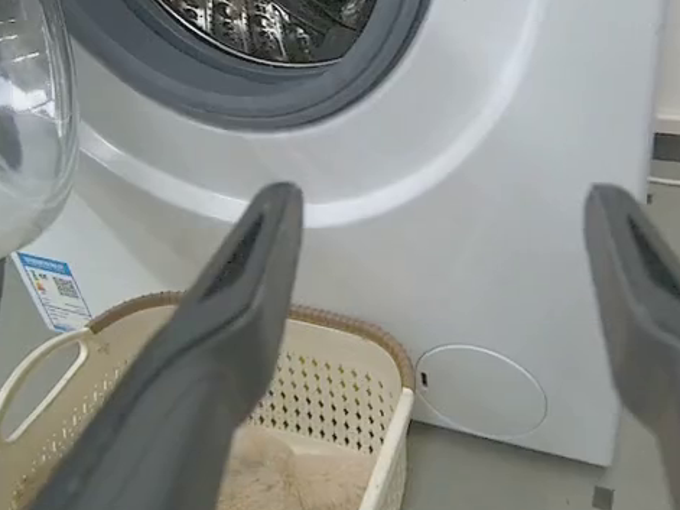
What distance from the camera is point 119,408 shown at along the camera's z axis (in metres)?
0.080

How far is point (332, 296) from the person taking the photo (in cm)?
59.9

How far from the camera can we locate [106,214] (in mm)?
658

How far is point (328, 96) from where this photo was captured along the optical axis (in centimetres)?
49.8

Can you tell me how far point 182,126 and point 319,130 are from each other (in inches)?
4.90

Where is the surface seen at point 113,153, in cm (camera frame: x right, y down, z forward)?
(-19.0, -8.8, 61.9)

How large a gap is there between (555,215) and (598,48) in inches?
4.82

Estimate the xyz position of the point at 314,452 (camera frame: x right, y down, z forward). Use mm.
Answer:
(-21, 172, 661)

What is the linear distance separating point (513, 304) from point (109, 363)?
35.9 centimetres

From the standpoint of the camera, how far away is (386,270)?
554mm

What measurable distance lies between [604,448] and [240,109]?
0.401 metres

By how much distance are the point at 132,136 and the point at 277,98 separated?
15.2cm

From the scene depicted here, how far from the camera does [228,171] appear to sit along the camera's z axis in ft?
1.910

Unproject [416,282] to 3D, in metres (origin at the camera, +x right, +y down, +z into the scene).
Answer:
(0.059, 0.020, 0.549)

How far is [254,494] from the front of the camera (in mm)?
550

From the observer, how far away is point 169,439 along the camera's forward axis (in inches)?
3.04

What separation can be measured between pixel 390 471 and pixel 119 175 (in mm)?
331

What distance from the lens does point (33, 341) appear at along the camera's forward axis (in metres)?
0.867
